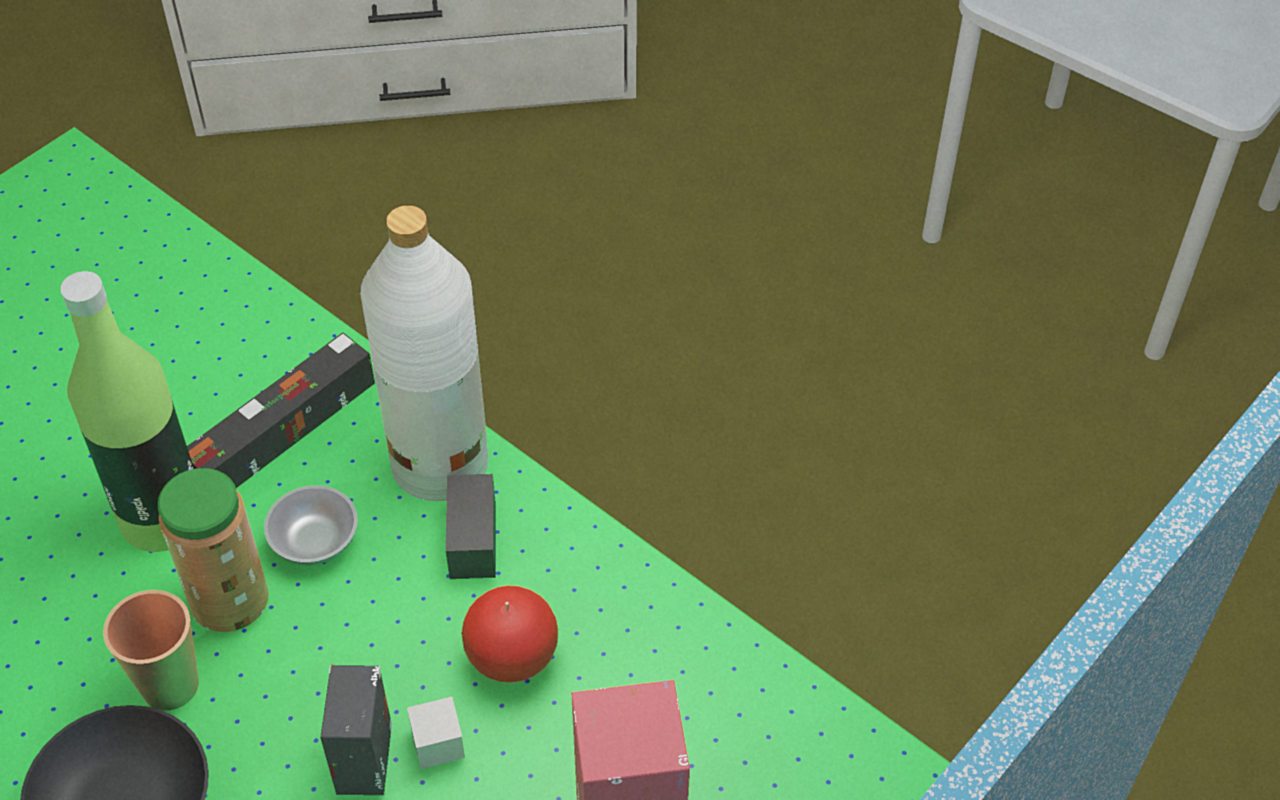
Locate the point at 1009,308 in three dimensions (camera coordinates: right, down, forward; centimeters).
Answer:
(54.9, -13.6, 268.9)

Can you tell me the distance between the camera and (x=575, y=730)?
1.267 meters

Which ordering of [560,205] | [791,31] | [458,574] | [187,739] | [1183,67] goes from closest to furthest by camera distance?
[187,739], [458,574], [1183,67], [560,205], [791,31]

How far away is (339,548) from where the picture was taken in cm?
153.6

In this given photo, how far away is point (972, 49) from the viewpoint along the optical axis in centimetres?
247.1

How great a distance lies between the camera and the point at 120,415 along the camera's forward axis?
1.419 m

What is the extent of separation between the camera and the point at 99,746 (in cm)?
143.8

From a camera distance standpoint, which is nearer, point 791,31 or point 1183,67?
point 1183,67

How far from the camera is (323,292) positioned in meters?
2.702

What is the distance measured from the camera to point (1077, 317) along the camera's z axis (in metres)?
2.679

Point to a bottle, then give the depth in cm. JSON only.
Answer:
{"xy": [425, 359], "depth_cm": 144.7}

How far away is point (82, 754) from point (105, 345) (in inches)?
12.89

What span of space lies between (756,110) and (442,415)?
1566mm

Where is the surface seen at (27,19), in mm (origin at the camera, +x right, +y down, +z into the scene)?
(-1044, -649, 3084)

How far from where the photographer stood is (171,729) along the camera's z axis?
56.51 inches

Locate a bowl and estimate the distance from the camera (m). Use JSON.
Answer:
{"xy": [311, 525], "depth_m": 1.578}

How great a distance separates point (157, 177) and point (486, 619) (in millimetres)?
1631

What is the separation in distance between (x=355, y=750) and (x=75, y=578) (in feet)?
1.128

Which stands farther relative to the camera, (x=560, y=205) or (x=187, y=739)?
(x=560, y=205)
